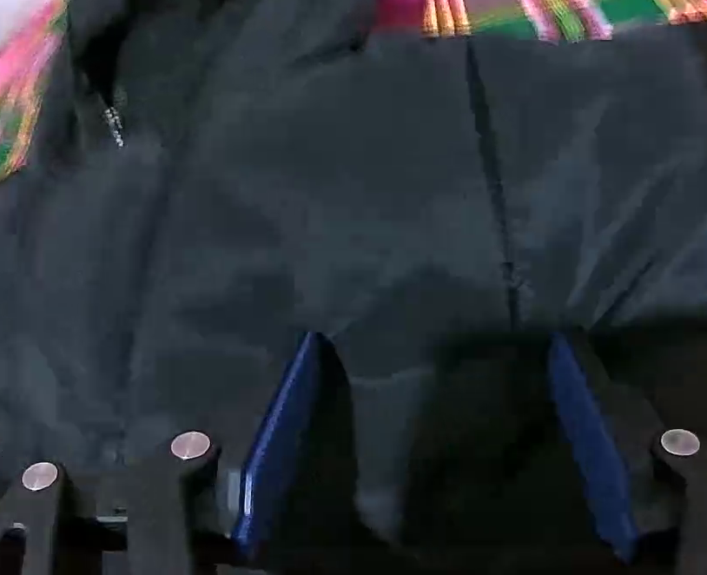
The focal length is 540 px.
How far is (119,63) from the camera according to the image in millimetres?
280

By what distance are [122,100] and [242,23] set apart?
82mm

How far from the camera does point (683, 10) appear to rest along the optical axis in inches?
8.68

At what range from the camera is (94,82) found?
0.937 feet

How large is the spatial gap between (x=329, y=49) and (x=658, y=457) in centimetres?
21.6

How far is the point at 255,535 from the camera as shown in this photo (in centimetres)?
7.3

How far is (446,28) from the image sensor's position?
0.942 ft

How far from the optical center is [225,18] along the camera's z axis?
24.7 cm

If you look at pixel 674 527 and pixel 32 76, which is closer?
pixel 674 527

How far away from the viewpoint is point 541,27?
0.256 metres

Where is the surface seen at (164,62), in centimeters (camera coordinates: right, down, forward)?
(-10.6, -11.6, 25.9)

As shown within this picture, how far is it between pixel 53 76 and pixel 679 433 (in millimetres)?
383

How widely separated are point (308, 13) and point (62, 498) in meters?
0.226

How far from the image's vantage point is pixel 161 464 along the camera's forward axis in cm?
7.8

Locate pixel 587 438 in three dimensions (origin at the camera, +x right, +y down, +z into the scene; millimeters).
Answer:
(40, 28, 86)

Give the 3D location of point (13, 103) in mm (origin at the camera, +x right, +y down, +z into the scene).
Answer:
(-387, -182, 483)

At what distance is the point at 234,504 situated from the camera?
74 mm

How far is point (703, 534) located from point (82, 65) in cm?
36.2

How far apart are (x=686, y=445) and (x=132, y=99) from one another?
0.287 m
